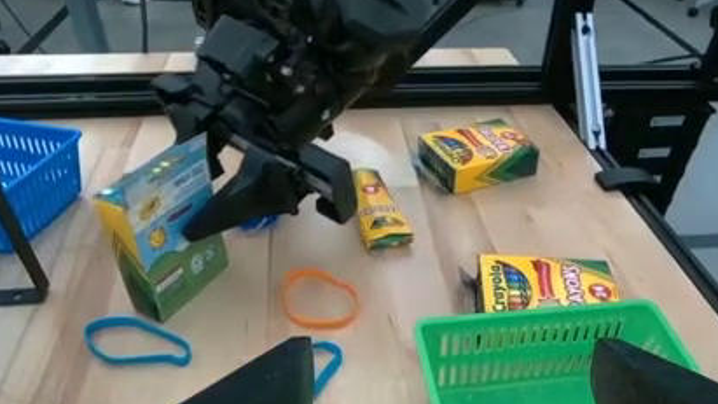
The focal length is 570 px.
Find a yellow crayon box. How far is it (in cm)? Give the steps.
Position in the image: (481, 156)
Opposite edges: (420, 167), (533, 145)
Apparent size = √((533 - 420)² + (167 - 145)²) = 115 px
Actual size ≈ 11.3 cm
Depth = focal length · actual size / apparent size = 570 · 11.3 / 115 = 56.0 cm
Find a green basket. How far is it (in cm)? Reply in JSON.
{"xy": [509, 359], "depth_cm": 35.3}
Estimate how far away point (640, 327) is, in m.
0.35
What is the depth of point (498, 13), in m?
3.41
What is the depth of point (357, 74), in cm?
41.2
